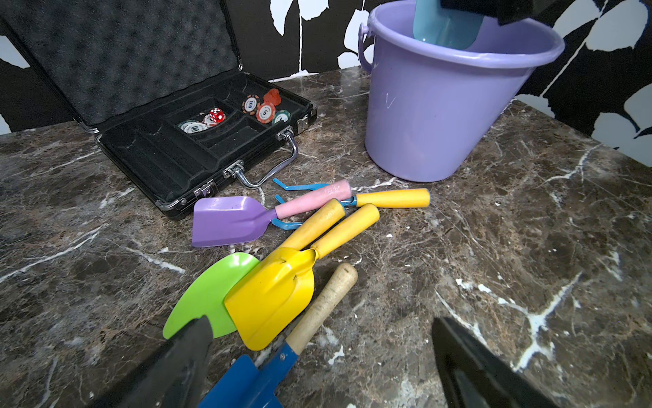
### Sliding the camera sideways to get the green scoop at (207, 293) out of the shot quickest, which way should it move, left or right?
right

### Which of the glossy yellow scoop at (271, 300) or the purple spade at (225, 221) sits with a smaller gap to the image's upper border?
the purple spade

